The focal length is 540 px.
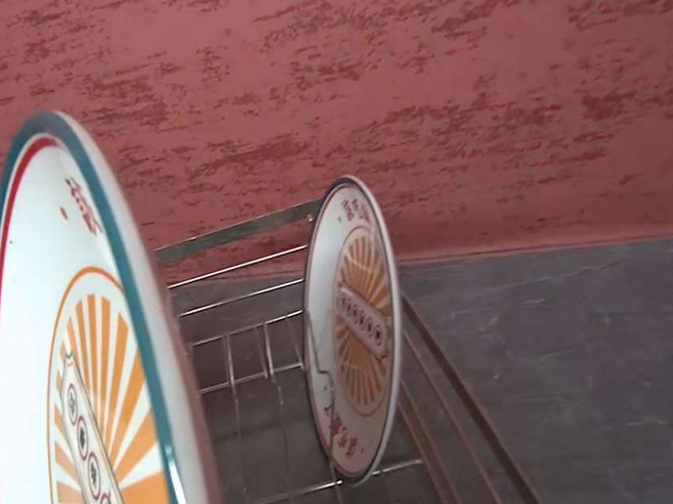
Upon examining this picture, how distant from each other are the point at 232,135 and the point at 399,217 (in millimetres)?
183

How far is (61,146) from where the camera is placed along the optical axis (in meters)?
0.122

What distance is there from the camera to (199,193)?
22.07 inches

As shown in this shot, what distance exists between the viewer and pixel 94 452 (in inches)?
5.80

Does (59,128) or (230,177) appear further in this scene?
(230,177)

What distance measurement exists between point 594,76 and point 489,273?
16.7cm

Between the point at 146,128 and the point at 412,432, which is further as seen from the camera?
the point at 146,128

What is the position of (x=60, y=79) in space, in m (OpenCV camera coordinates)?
(-0.269, -0.157, 0.494)

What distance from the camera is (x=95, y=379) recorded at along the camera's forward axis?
0.145 metres

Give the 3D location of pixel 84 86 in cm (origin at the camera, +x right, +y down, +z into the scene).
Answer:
(-24.5, -15.1, 49.7)

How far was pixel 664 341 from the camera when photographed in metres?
0.453

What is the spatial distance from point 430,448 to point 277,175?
0.280 m

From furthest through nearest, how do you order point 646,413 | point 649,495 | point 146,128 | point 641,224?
point 641,224 > point 146,128 > point 646,413 > point 649,495

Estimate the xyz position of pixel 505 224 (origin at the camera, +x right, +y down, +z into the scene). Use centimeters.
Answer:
(15.3, -2.3, 57.4)

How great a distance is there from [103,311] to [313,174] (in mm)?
417

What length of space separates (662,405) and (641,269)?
140mm

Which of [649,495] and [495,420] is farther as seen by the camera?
[495,420]

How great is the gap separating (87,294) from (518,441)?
13.14 inches

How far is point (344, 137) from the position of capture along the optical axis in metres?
0.524

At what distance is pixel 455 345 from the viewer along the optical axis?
1.556 ft

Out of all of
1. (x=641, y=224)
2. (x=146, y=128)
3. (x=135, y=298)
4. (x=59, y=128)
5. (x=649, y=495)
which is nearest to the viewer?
(x=135, y=298)

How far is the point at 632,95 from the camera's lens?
0.506 m

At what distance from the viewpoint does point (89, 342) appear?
0.486 feet
